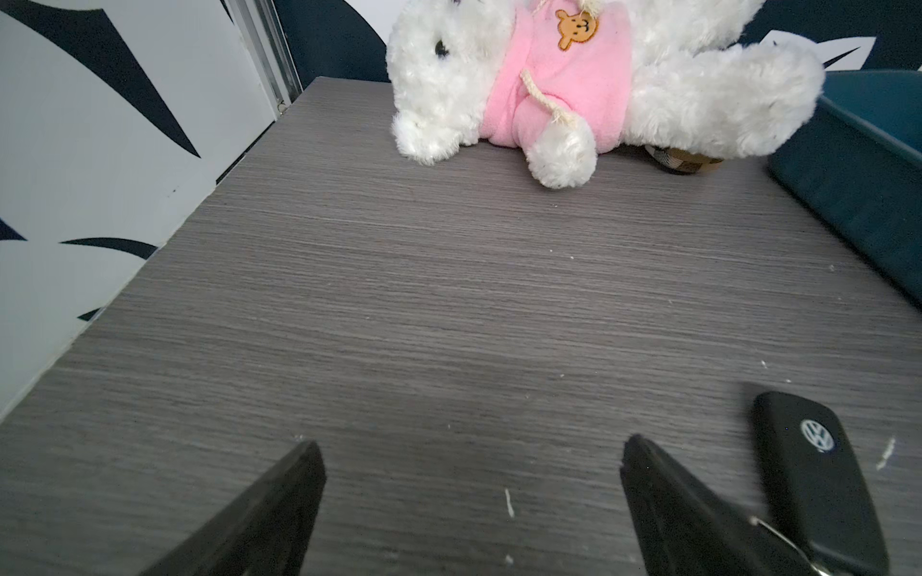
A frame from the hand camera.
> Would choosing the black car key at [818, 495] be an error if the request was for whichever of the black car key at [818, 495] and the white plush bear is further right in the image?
no
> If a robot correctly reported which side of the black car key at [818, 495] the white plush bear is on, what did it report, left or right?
left
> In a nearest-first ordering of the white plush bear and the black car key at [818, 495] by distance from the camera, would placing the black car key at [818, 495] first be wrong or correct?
correct
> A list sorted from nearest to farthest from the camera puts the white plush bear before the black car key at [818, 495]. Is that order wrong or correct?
wrong
